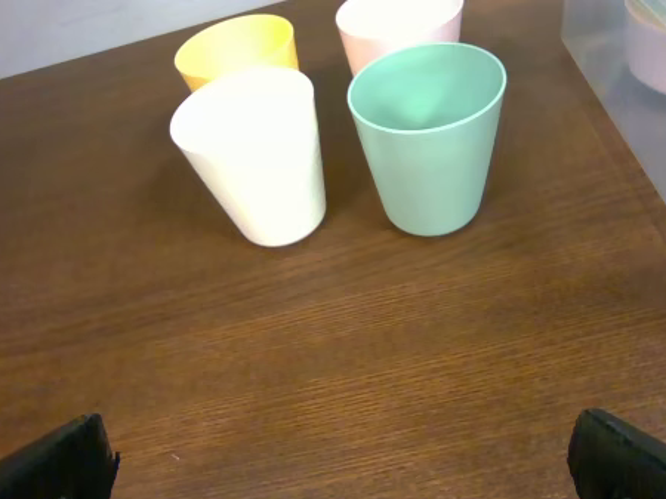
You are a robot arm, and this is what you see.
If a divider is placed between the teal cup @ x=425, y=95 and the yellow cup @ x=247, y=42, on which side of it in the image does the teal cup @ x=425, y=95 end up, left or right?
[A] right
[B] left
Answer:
A
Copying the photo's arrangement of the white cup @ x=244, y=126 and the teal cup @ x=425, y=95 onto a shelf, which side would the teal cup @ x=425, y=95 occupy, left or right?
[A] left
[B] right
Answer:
B
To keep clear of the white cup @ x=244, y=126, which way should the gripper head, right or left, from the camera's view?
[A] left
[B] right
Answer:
B
